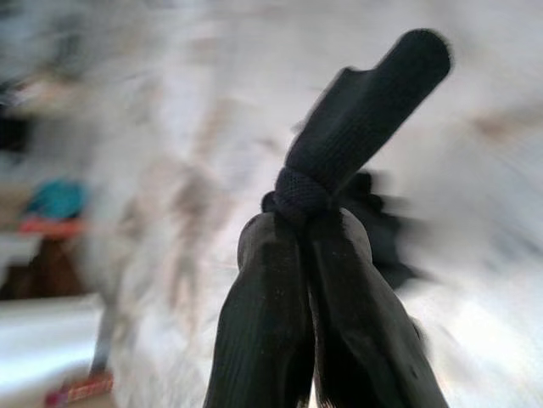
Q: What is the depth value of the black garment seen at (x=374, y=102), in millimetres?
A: 76 mm
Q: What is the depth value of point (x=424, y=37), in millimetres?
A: 73 mm
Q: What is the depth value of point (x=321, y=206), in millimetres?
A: 84 mm
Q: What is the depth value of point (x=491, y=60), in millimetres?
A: 830 mm
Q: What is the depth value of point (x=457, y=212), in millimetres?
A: 819 mm
